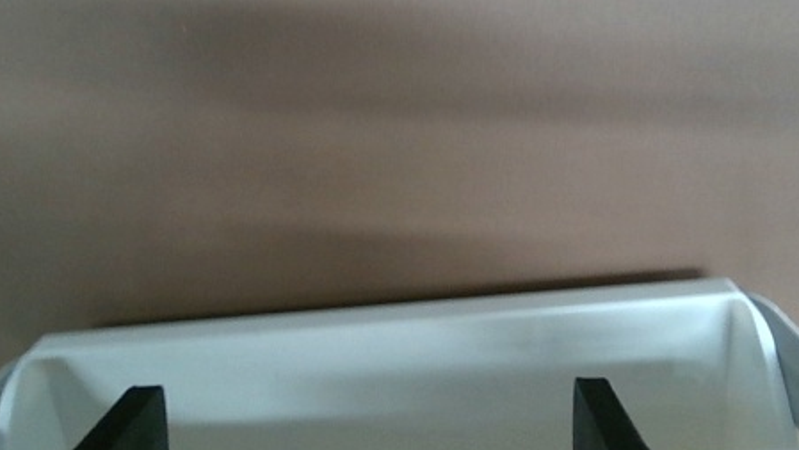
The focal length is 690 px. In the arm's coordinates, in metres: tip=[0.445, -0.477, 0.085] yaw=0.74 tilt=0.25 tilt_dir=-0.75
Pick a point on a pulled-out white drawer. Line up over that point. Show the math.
Pulled-out white drawer: pixel (378, 351)
Going straight down, the gripper lands at: (381, 226)
Offset right in the picture ≈ -0.002 m
Offset up in the picture ≈ -0.035 m
Picture right, in the arm's axes = (cos(yaw), sin(yaw)) = (cos(0.74), sin(0.74)) = (0.738, 0.674)
Picture up, in the arm's axes = (-sin(yaw), cos(yaw)) = (-0.674, 0.738)
Move = offset right × picture right + offset up × picture up = -0.002 × (0.738, 0.674) + (-0.035) × (-0.674, 0.738) = (0.022, -0.027) m
Goal = tip + move = (0.445, -0.477) + (0.022, -0.027) = (0.467, -0.504) m
Distance to move = √(0.022² + (-0.027)²) = 0.035 m
Lined up already (within 0.02 m)? 0.035 ≥ 0.02, so no
